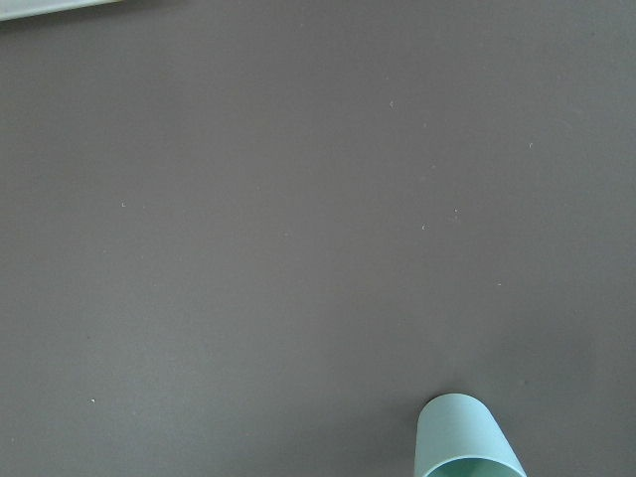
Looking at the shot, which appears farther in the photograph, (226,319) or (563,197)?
(226,319)

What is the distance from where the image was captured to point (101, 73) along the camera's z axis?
32.3cm

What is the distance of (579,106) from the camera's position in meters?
0.291

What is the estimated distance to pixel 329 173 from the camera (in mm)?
323

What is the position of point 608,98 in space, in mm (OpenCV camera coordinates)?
(182, -89, 288)

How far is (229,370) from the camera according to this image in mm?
377

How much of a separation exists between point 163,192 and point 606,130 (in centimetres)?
30.4

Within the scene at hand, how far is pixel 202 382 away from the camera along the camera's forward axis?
0.383 metres

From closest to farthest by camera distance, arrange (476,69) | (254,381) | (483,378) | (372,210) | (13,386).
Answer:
(476,69) → (372,210) → (483,378) → (254,381) → (13,386)

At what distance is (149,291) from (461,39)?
11.38 inches

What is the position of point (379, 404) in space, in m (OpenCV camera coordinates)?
(0.048, 0.130, 0.368)

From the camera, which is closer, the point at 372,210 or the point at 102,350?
the point at 372,210

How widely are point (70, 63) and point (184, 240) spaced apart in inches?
5.80

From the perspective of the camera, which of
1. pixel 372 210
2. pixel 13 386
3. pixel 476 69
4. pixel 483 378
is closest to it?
pixel 476 69

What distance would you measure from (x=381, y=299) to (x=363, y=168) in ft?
0.322

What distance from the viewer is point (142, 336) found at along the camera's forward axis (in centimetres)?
37.8

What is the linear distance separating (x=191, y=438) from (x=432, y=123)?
1.065ft

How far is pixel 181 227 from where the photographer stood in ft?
1.140

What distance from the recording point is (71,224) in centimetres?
35.8

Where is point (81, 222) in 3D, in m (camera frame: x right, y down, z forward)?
(-0.183, -0.015, 0.357)

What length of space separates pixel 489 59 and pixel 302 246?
0.175m

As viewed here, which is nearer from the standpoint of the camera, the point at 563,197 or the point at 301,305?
the point at 563,197

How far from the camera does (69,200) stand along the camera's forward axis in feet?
1.158
